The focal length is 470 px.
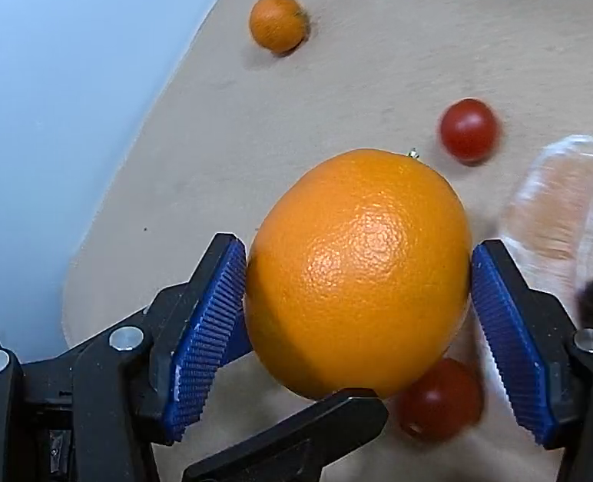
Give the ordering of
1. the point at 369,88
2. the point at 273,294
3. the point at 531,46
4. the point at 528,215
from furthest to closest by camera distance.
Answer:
the point at 369,88
the point at 531,46
the point at 528,215
the point at 273,294

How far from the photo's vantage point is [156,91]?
1.204 feet

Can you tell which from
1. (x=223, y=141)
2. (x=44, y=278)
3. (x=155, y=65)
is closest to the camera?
(x=223, y=141)

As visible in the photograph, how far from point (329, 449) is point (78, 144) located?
12.90 inches

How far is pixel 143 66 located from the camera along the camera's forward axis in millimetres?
349

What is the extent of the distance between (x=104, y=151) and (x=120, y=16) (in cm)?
11.1

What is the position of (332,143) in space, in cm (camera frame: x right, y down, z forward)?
(1.8, -5.0, 23.8)

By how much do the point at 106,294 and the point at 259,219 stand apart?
167mm

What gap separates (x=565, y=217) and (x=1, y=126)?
14.43 inches

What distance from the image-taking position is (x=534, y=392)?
0.071 metres

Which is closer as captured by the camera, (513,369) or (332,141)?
(513,369)

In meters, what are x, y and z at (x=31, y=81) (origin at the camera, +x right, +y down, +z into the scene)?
(-0.204, -0.106, 0.302)

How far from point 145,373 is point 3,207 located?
0.342m

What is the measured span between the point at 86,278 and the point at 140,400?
33.9 cm

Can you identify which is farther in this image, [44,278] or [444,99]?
[44,278]

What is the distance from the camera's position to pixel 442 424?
0.148 metres

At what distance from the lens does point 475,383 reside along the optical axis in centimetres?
15.8

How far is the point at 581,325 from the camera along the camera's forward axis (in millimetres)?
137

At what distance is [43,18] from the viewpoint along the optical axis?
0.921 feet

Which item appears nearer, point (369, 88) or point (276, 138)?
point (369, 88)

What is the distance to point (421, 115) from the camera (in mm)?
207

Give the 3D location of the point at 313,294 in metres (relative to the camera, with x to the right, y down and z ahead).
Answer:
(0.004, 0.012, 0.110)

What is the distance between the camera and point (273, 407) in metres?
0.223
